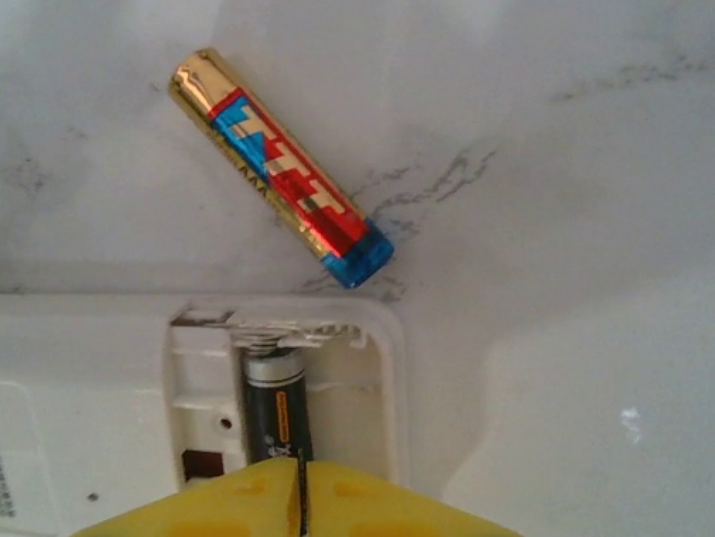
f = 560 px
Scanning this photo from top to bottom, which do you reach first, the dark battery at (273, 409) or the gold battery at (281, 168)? The gold battery.
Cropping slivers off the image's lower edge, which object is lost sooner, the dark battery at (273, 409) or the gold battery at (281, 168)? The dark battery.
